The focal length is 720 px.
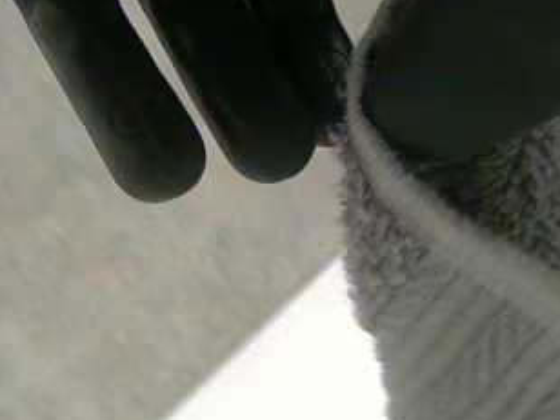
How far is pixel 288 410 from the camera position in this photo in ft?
1.955

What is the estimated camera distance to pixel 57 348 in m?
0.728

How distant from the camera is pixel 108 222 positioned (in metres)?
0.723

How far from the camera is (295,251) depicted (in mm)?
772

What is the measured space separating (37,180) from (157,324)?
0.185m

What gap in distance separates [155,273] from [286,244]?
138 millimetres

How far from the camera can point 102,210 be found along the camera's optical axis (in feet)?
2.360

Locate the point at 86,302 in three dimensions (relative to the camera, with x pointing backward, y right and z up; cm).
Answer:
(-72.9, -19.0, -9.1)

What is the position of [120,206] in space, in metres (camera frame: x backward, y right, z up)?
(-0.722, -0.155, 0.004)

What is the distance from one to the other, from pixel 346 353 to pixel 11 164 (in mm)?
359

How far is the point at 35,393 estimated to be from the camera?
0.730 metres

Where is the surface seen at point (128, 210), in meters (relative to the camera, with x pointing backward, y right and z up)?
(-0.724, -0.149, 0.001)

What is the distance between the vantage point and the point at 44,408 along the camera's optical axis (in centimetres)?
73.4

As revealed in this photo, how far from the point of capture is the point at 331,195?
0.772 metres

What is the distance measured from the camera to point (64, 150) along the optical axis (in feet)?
2.307
